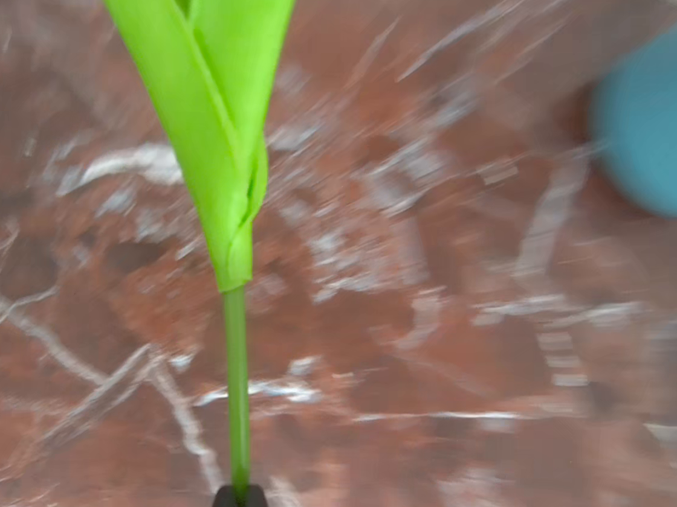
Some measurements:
Operator: Between the spot at [459, 79] and the spot at [336, 420], which is further from where the shot was taken? Reply in plain English.
Robot: Between the spot at [336, 420] and the spot at [459, 79], the one lying at greater depth is the spot at [459, 79].
Operator: Report the point-to-point distance between the spot at [561, 452] and the spot at [185, 335]. (in centimeters) A rough figure will do. Reply in plain English.
Robot: The distance separating the spot at [561, 452] and the spot at [185, 335] is roughly 20 centimetres.
Operator: Camera-to-spot at [49, 269] range, in centimeters? A rough figure will do. Reply in plain English.
Robot: Seen from the camera, the spot at [49, 269] lies at a depth of 16 centimetres.
Operator: Measure the straight-line distance from the spot at [336, 420] to the spot at [85, 287]. (in centimeters) A rough figure will do. Reply in plain English.
Robot: The distance of the spot at [336, 420] from the spot at [85, 287] is about 13 centimetres.
Operator: What's the depth to the spot at [185, 335], in centimeters? A rough figure will do. Reply in plain English.
Robot: The distance between the lens and the spot at [185, 335] is 17 centimetres.
Operator: How far is the spot at [85, 287] from where the picture was taken, in centimeters? A rough figure will do. Reply in plain English.
Robot: From the lens, the spot at [85, 287] is about 16 centimetres away.
Operator: Quick one: depth of the spot at [561, 452], in centimeters? A rough figure will do. Reply in plain English.
Robot: The camera sees the spot at [561, 452] at a depth of 24 centimetres.
Operator: Depth estimate for the spot at [292, 113], please. (in centimeters) A rough figure will do. Reply in plain English.
Robot: Looking through the camera, the spot at [292, 113] is about 22 centimetres away.
